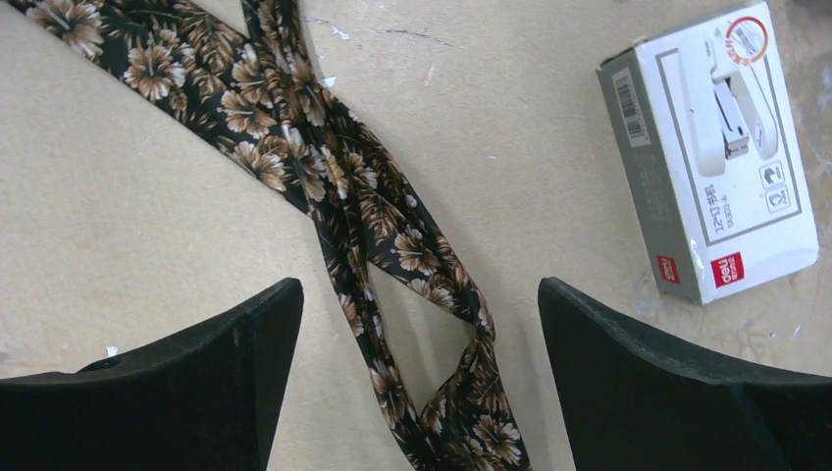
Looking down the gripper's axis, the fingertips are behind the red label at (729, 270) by 0.7in.
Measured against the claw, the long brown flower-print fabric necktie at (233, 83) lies left.
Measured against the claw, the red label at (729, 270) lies right.
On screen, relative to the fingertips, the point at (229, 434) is lower.
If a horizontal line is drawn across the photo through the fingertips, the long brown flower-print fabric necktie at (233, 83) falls above it.
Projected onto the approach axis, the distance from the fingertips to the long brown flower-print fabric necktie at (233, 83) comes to 3.5in.
